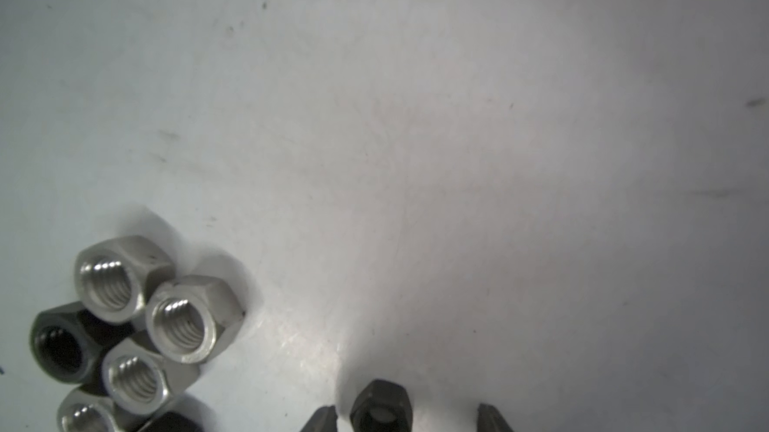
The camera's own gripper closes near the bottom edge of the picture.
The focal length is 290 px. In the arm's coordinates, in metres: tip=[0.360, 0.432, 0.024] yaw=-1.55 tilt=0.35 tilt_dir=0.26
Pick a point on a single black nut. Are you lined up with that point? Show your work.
Single black nut: pixel (381, 415)
Where the gripper would land: (412, 422)
Offset right in the image ~ -0.009 m
Offset up in the image ~ 0.003 m
Image right, in the arm's axes = (cos(yaw), sin(yaw)) = (cos(-1.55), sin(-1.55)) = (0.021, -1.000)
Image up, in the arm's axes = (-sin(yaw), cos(yaw)) = (1.000, 0.021)
Move = offset right * image right + offset up * image up = -0.009 * (0.021, -1.000) + 0.003 * (1.000, 0.021) = (0.003, 0.009) m
Goal = tip + move = (0.360, 0.432) + (0.003, 0.009) = (0.363, 0.441) m
Length of the move = sqrt(0.003**2 + 0.009**2) = 0.009 m
Lined up (within 0.02 m)? 0.009 < 0.02, so yes
